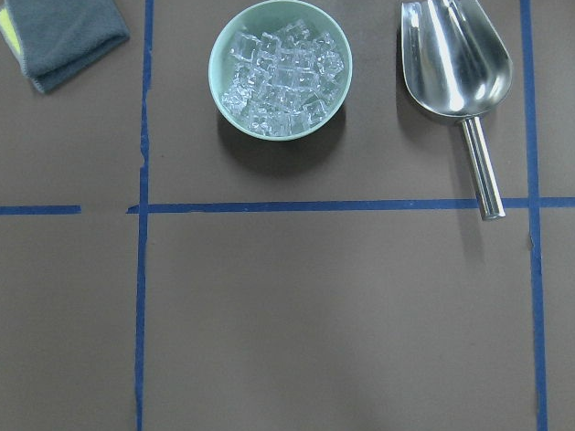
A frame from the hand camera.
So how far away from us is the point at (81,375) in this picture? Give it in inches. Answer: Its depth is about 17.8 in.
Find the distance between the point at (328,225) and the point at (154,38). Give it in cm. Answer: That's roughly 28.3 cm.
